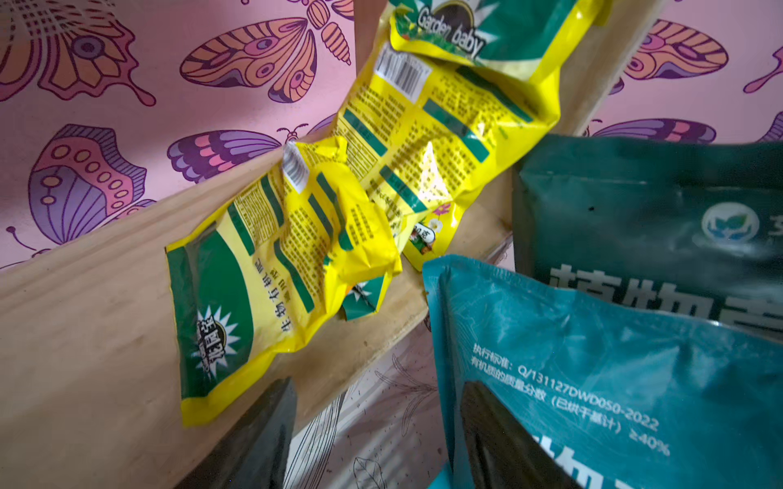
From the jaws, how far left or right is the fertilizer bag at (254, 287)?
A) right by 7.0 centimeters B) left by 7.0 centimeters
B
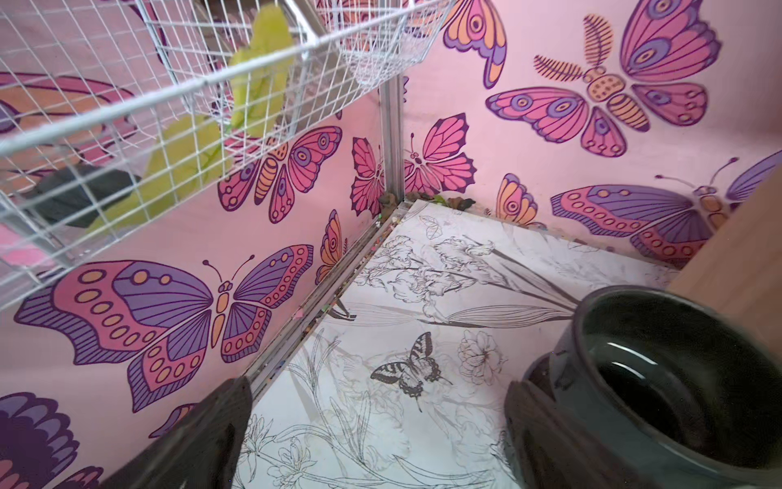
From the jaws, how far left or right is the black pot at (669, 381)?
A) left by 18.2 centimeters B) right by 18.2 centimeters
B
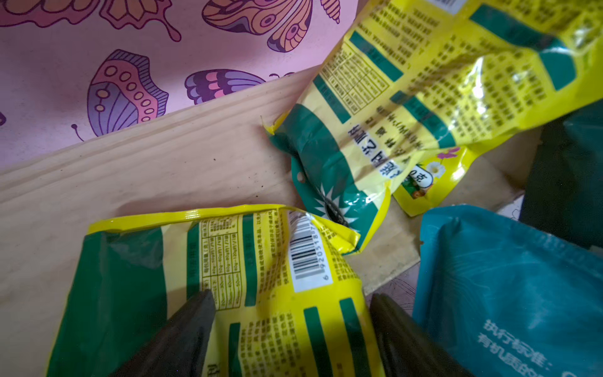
From the jaws, how far left or right is the small yellow-and-green fertilizer bag at (228, 277)?
A) right by 2.9 centimeters B) left by 2.9 centimeters
B
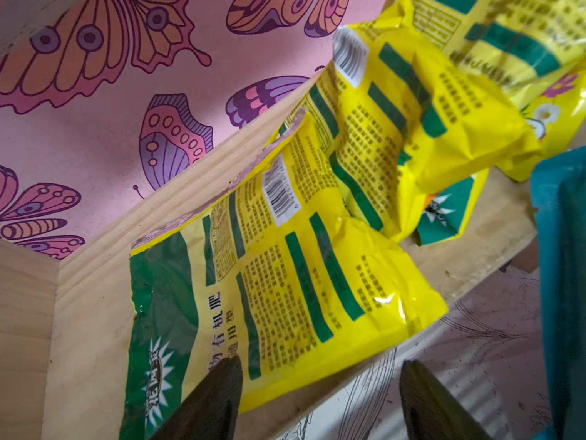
From the jaws, how far left or right is the fertilizer bags at (283, 280)?
left by 1.5 centimeters
